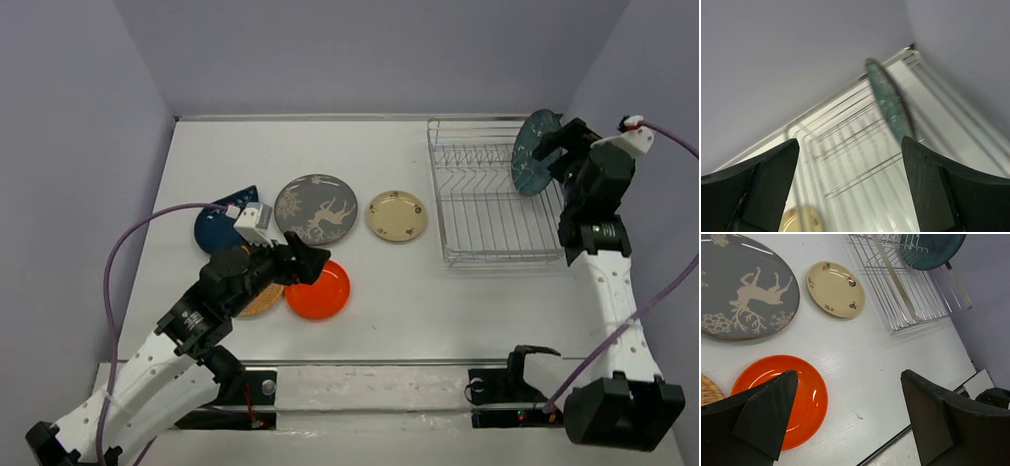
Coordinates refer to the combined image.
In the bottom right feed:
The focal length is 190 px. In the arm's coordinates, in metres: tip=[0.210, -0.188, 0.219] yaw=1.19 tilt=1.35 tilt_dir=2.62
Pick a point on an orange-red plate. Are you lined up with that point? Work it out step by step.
Orange-red plate: at (811, 396)
Spot straight below the gripper: (786, 407)
Offset right in the picture ~ 0.039 m
Offset up in the picture ~ 0.022 m
Picture right, in the arm's axes = (cos(yaw), sin(yaw)) = (cos(1.19), sin(1.19)) = (0.372, 0.928)
Picture up, in the arm's axes = (-sin(yaw), cos(yaw)) = (-0.928, 0.372)
Move = offset right * picture right + offset up * picture up = 0.039 * (0.372, 0.928) + 0.022 * (-0.928, 0.372) = (-0.006, 0.044) m
New position = tip + move = (0.210, -0.188) + (-0.006, 0.044) = (0.204, -0.144) m
Length of the move = sqrt((-0.006)**2 + 0.044**2) = 0.044 m
Lined up (within 0.02 m)? 0.044 >= 0.02, so no
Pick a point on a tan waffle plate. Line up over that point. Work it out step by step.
Tan waffle plate: at (707, 389)
Spot straight below the gripper: (786, 407)
Offset right in the picture ~ -0.112 m
Offset up in the picture ~ 0.013 m
Picture right, in the arm's axes = (cos(yaw), sin(yaw)) = (cos(1.19), sin(1.19)) = (0.372, 0.928)
Picture up, in the arm's axes = (-sin(yaw), cos(yaw)) = (-0.928, 0.372)
Move = offset right * picture right + offset up * picture up = -0.112 * (0.372, 0.928) + 0.013 * (-0.928, 0.372) = (-0.054, -0.099) m
New position = tip + move = (0.210, -0.188) + (-0.054, -0.099) = (0.156, -0.287) m
Length of the move = sqrt((-0.054)**2 + (-0.099)**2) = 0.113 m
Lined up to begin with (within 0.02 m)? 0.113 >= 0.02, so no
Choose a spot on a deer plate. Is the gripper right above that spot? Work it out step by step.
Deer plate: at (745, 292)
Spot straight below the gripper: (786, 407)
Offset right in the picture ~ -0.104 m
Offset up in the picture ~ 0.189 m
Picture right, in the arm's axes = (cos(yaw), sin(yaw)) = (cos(1.19), sin(1.19)) = (0.372, 0.928)
Picture up, in the arm's axes = (-sin(yaw), cos(yaw)) = (-0.928, 0.372)
Move = offset right * picture right + offset up * picture up = -0.104 * (0.372, 0.928) + 0.189 * (-0.928, 0.372) = (-0.214, -0.026) m
New position = tip + move = (0.210, -0.188) + (-0.214, -0.026) = (-0.004, -0.214) m
Length of the move = sqrt((-0.214)**2 + (-0.026)**2) = 0.216 m
Lined up (within 0.02 m)? 0.216 >= 0.02, so no
